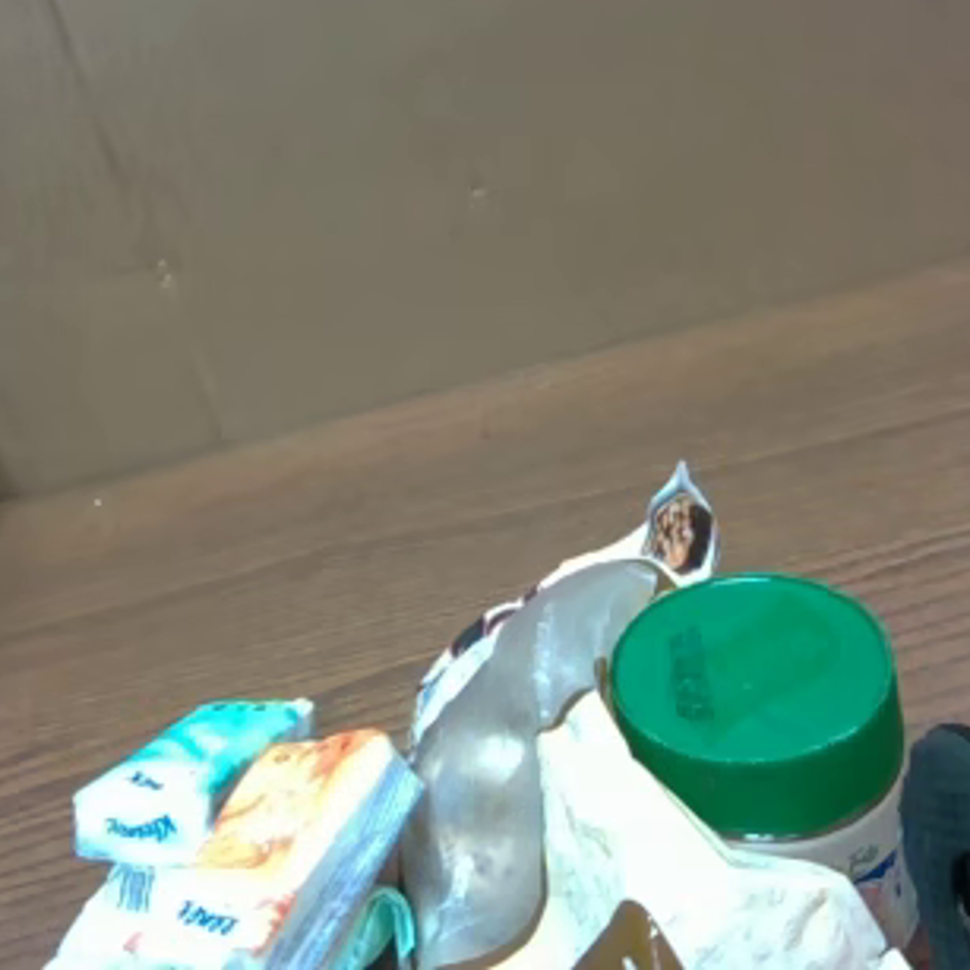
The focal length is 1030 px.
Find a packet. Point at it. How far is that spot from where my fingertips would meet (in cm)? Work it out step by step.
Where the fingertips would meet: at (412, 773), depth ≈ 9.5 cm
Packet: at (146, 807), depth ≈ 30.8 cm
Forward = object depth - fingertip depth = 30.8 - 9.5 = 21.3 cm
Right of the fingertips ≈ -8.1 cm
Down from the fingertips ≈ 8.9 cm
Total distance = √(forward² + right² + down²) = √(21.3² + (-8.1)² + 8.9²) = 24.5 cm
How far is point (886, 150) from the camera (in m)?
0.574
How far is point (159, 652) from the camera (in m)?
0.463
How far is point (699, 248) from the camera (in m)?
0.598
